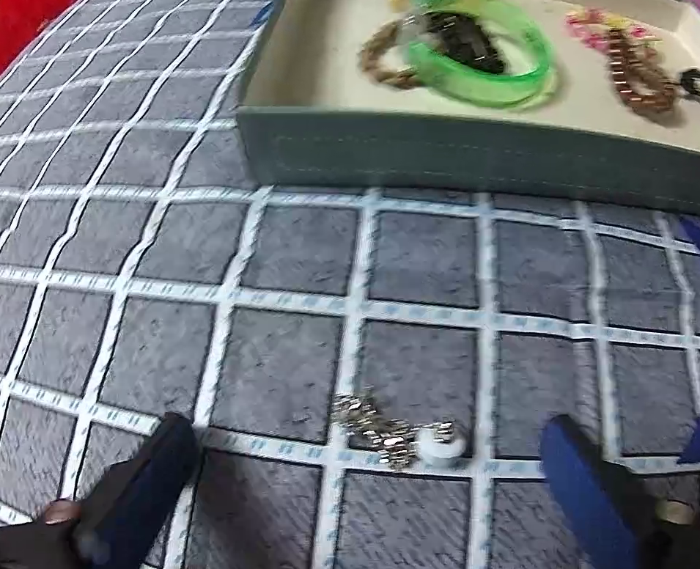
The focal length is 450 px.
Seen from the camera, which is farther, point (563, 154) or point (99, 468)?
point (563, 154)

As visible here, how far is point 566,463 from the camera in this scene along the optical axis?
0.289ft

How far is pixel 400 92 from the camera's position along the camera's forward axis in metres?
0.178

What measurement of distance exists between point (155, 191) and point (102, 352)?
0.064 m

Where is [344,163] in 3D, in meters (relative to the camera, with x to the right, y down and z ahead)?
(-0.002, -0.039, 0.143)

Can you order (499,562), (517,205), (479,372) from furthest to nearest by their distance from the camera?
(517,205) → (479,372) → (499,562)

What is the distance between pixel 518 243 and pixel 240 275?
0.088 m

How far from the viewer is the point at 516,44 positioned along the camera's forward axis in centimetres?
20.3

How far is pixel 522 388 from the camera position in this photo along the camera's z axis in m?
0.114

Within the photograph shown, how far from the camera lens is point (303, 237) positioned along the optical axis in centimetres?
14.1

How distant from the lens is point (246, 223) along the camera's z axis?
145mm

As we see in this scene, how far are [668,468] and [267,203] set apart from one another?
6.00 inches

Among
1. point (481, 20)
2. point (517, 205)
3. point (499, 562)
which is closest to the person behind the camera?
point (499, 562)

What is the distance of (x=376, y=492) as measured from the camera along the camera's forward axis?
103 mm

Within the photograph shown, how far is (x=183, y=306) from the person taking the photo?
0.130 m

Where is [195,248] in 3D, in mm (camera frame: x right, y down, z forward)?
(-50, -12, 141)

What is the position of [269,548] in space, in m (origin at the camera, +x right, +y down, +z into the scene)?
(-0.020, 0.064, 0.095)

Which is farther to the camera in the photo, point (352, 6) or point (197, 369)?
point (352, 6)

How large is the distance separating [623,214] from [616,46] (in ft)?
0.366

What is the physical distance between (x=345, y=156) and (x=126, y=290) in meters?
0.083

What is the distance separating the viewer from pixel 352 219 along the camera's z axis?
0.473 feet

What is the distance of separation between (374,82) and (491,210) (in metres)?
0.081
